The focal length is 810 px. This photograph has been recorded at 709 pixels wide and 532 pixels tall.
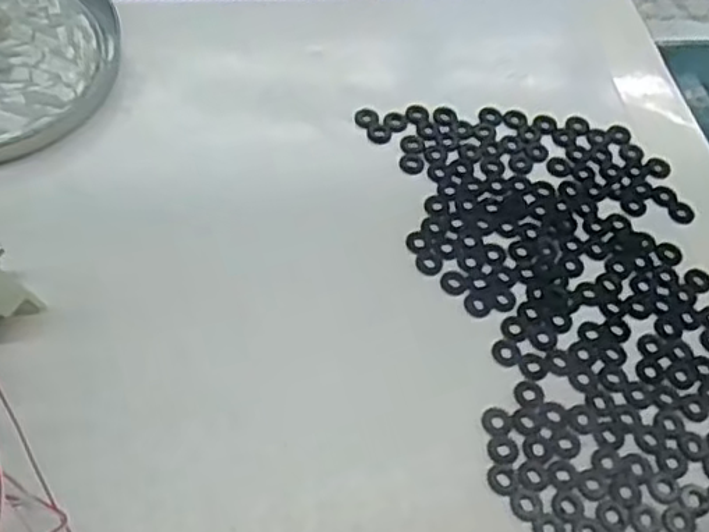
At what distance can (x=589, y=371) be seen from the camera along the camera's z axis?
30.1 centimetres

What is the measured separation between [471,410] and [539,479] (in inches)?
1.26

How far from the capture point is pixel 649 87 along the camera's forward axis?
15.29 inches

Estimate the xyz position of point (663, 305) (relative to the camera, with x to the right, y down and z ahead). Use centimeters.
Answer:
(12.0, 1.5, 32.1)

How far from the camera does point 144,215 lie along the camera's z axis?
32.0 cm

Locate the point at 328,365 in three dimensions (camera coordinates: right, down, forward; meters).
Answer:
(-0.010, 0.036, 0.291)

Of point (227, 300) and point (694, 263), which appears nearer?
point (227, 300)

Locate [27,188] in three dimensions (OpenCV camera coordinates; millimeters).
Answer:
(-131, -31, 318)

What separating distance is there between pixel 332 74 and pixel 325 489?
19.6 centimetres

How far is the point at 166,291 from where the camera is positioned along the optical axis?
302 mm

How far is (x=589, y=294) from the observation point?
320mm

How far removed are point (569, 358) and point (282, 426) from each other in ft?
0.359

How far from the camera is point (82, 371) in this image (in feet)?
0.911

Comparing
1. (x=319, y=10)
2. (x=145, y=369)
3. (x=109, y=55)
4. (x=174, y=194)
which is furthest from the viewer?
(x=319, y=10)

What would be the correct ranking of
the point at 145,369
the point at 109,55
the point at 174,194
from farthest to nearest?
the point at 109,55
the point at 174,194
the point at 145,369

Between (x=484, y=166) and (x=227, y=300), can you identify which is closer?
(x=227, y=300)

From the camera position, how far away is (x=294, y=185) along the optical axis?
33.7cm

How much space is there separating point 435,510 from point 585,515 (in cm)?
4.9

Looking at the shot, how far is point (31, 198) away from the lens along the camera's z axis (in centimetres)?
31.5

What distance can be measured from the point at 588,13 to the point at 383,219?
0.178 meters

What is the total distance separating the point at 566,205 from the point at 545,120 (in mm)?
49

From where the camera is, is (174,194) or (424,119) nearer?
(174,194)

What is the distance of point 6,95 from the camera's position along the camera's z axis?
0.345 m
